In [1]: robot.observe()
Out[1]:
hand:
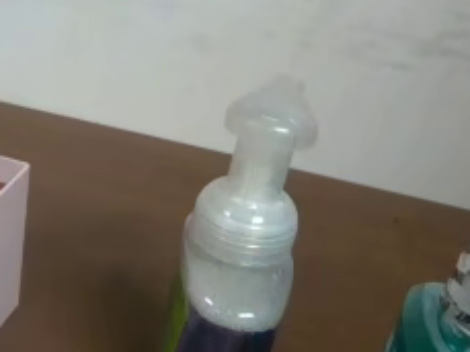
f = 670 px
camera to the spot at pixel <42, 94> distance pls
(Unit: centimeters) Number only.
62.9
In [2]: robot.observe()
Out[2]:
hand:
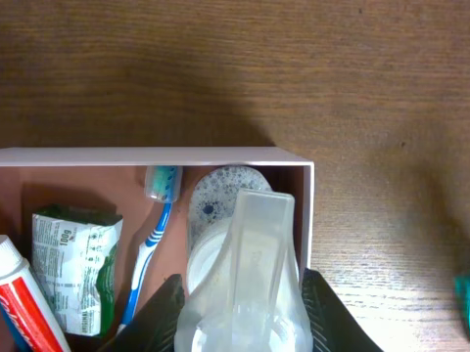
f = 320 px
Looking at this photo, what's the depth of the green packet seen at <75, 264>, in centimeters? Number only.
20.9
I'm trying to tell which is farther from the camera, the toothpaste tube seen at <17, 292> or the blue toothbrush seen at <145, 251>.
blue toothbrush
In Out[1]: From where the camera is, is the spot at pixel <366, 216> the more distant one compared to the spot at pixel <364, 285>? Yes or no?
yes
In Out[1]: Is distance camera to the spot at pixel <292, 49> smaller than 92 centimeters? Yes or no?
yes
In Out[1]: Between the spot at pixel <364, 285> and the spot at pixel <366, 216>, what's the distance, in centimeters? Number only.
11.2
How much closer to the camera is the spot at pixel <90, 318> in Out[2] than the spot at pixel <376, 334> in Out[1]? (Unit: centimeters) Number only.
21.5
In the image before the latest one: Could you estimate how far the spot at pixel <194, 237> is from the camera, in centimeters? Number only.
26.3
